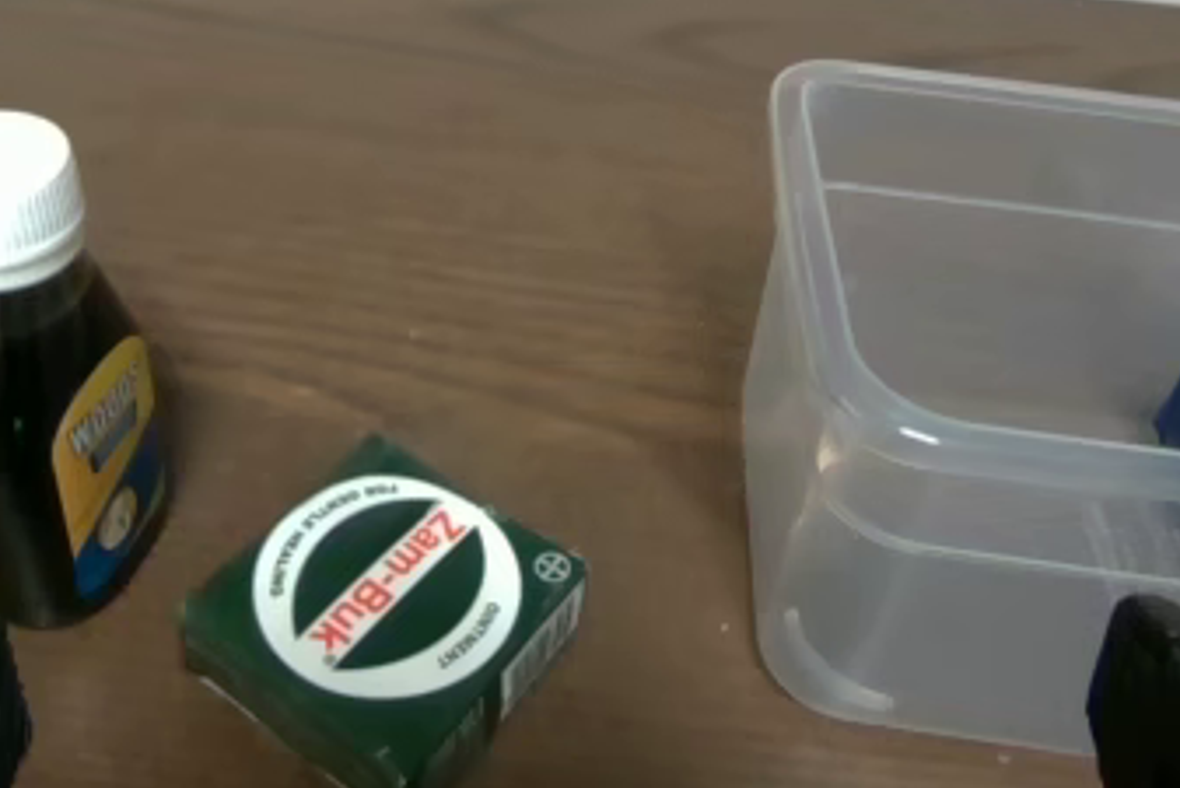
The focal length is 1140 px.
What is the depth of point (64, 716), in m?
0.24
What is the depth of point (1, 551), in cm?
23.4
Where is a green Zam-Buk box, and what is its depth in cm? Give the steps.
Position in the image: (376, 628)
Opposite edges: (284, 739), (472, 503)
Size in pixels = sqrt((472 - 284)**2 + (739 - 503)**2) = 302 px
Physical size ~ 6.2 cm
Depth = focal length * physical size / size in pixels = 1140 * 6.2 / 302 = 23.4 cm
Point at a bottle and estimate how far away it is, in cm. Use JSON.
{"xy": [43, 436], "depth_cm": 22.0}
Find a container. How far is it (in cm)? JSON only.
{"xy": [1055, 243], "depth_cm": 31.2}
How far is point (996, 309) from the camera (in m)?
0.33
